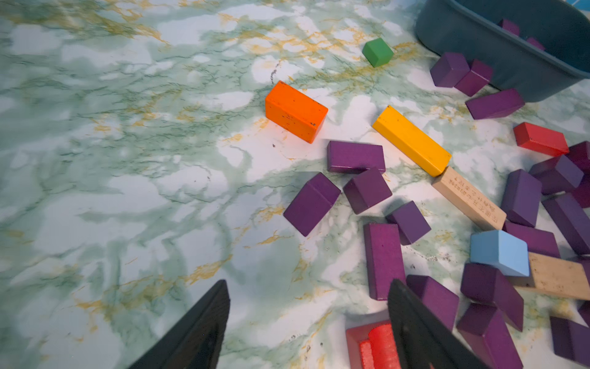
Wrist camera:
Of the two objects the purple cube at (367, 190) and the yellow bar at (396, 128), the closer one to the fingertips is the purple cube.
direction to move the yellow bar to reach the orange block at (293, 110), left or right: left
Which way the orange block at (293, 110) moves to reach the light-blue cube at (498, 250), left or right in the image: right.
